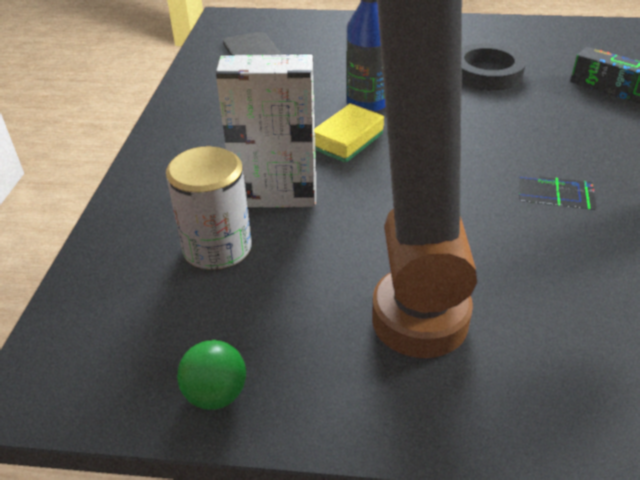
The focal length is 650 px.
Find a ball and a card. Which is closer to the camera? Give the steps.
Ball: pixel (211, 375), depth ≈ 51.6 cm
Card: pixel (557, 191), depth ≈ 76.9 cm
Compare the depths: 51.6 < 76.9
Answer: ball
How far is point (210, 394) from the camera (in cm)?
51.8
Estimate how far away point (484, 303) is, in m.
0.638
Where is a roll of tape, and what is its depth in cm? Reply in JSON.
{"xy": [495, 57], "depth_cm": 101.4}
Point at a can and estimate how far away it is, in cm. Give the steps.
Location: (210, 207)
Opposite edges: (199, 147), (223, 267)
Apparent span = √((223 - 199)² + (267 - 147)²) = 122 px
Real span ≈ 12.5 cm
Depth = focal length × real span / apparent span = 650 × 12.5 / 122 = 66.6 cm
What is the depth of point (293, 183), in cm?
73.4
